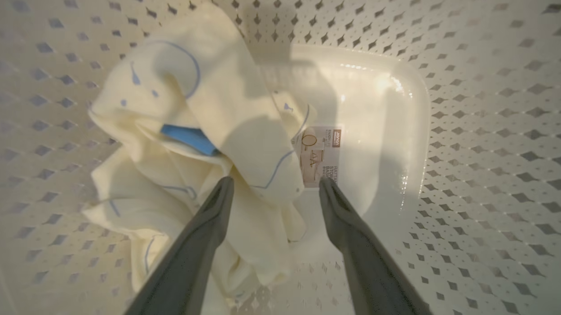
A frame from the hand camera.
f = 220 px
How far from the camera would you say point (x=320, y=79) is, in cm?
Maybe 17.5 centimeters.
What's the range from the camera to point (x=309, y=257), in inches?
I'd estimate 7.2 inches.
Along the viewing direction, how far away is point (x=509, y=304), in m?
I'd estimate 0.097 meters.
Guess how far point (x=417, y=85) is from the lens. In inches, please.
Looks like 5.8 inches.
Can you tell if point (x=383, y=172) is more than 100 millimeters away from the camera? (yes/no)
Yes.
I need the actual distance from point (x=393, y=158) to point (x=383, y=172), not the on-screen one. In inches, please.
Around 0.6 inches, point to point.
